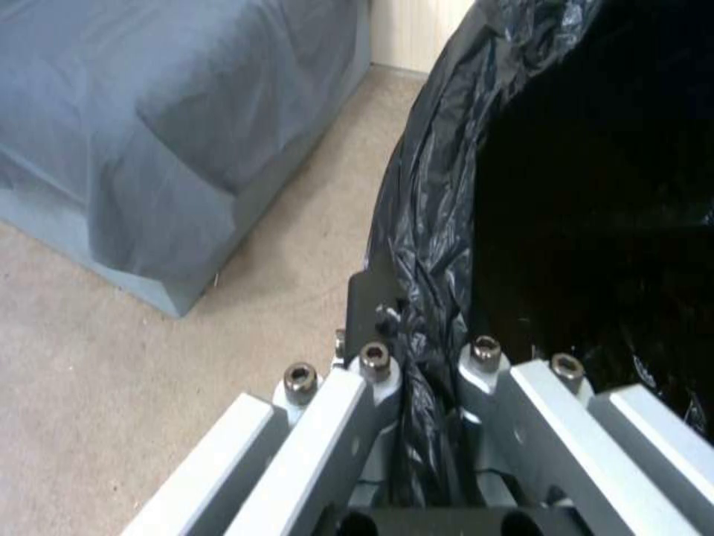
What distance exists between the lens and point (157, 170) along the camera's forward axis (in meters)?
0.422

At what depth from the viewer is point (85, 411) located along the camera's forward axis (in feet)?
1.756

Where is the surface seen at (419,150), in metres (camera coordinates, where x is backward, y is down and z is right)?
(-0.115, -0.029, 0.020)

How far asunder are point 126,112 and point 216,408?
0.311 metres

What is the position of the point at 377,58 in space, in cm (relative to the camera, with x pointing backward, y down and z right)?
(-102.5, -45.1, 5.8)

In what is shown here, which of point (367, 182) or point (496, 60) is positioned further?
point (367, 182)

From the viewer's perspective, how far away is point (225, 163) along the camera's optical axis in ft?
1.724

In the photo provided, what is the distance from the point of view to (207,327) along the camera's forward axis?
1.973ft

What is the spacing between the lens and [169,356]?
22.69 inches

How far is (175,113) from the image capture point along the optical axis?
436 millimetres

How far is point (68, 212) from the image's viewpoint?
55.0cm

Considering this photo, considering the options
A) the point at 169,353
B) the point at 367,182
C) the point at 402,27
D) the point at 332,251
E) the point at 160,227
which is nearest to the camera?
the point at 160,227

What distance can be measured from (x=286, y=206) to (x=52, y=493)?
1.622 ft

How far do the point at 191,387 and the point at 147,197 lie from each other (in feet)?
0.746

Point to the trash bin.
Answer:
(594, 185)

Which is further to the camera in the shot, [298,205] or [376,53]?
[376,53]

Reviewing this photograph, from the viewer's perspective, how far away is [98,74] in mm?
427

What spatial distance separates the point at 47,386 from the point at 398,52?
0.940 metres
